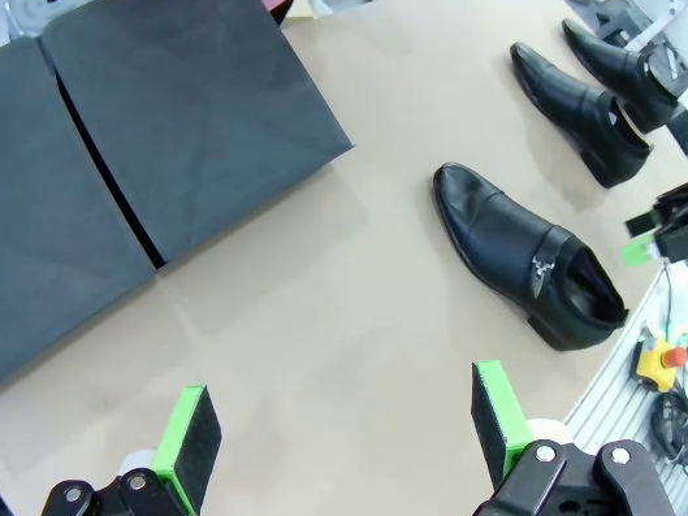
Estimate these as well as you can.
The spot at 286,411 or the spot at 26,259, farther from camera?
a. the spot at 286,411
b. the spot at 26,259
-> a. the spot at 286,411
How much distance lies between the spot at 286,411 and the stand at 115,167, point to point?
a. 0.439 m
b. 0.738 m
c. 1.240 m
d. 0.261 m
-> d. 0.261 m
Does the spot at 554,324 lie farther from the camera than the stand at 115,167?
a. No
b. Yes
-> b. Yes
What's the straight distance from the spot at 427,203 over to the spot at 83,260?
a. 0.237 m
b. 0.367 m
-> b. 0.367 m
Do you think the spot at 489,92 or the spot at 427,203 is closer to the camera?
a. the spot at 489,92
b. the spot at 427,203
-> b. the spot at 427,203
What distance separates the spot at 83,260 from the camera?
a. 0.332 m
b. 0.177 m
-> a. 0.332 m
